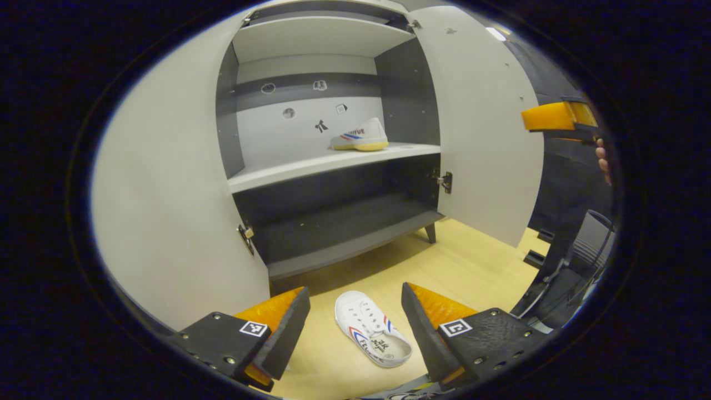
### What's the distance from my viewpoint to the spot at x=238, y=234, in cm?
Close to 22.1 centimeters.

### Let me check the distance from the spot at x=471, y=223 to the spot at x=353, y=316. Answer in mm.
approx 357 millimeters

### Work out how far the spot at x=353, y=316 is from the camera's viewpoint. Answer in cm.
I'd estimate 27.5 centimeters.

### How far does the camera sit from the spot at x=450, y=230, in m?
Roughly 0.562 meters.

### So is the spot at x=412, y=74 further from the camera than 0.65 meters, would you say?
nope

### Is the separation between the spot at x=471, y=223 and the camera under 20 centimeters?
nope

